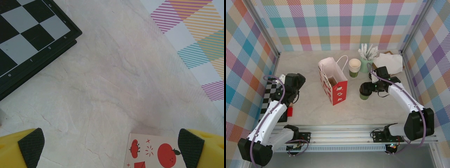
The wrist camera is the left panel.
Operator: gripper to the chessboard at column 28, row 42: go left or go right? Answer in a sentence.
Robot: In the photo, the chessboard at column 28, row 42 is found to the left of the gripper.
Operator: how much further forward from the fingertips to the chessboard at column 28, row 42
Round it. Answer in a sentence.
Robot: In the pointing direction, the distance still to close between the jaws and the chessboard at column 28, row 42 is 17 cm.
